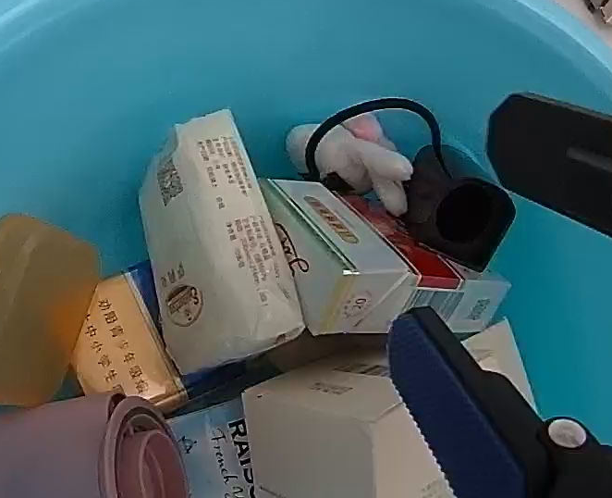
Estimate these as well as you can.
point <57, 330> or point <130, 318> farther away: Point <130, 318>
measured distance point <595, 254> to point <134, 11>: 18.7 centimetres
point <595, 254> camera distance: 20.4 centimetres
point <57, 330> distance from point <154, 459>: 5.1 centimetres
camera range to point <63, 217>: 16.9 centimetres
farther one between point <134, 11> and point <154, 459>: Point <154, 459>
